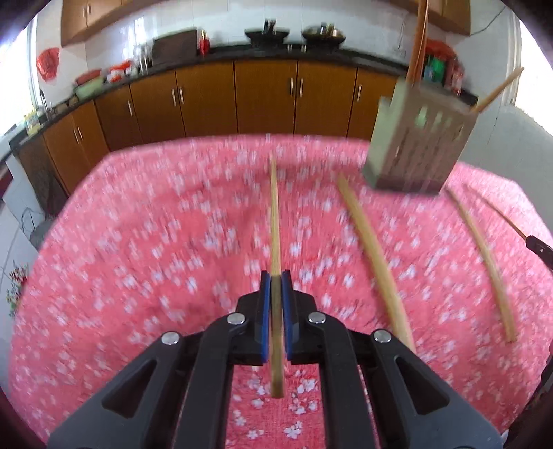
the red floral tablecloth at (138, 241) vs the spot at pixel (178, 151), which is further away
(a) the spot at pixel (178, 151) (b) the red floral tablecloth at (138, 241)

(a)

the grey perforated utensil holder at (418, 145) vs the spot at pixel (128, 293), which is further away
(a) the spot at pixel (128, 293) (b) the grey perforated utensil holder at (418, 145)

(b)

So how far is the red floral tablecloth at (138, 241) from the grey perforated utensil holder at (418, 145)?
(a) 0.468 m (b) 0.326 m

(b)

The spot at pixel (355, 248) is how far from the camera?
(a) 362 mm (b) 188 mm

(b)

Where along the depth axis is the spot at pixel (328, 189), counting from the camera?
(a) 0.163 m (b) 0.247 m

(b)

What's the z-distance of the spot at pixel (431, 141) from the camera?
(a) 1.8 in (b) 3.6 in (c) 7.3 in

(c)

